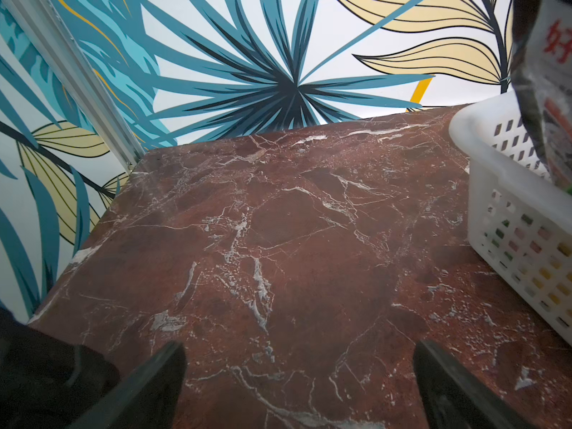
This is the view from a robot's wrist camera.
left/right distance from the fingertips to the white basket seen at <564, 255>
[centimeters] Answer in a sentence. The horizontal offset in the image from the tool tip to the white basket seen at <564, 255> is 14.4 cm to the right.
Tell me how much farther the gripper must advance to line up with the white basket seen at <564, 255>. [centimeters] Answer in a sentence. Along the gripper's pointing direction, the white basket seen at <564, 255> lies ahead of the fingertips by 4.4 cm.
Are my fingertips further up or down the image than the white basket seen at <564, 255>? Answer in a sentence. In the image, the fingertips appear further down.
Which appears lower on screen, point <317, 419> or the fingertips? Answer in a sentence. Point <317, 419> is lower in the image.
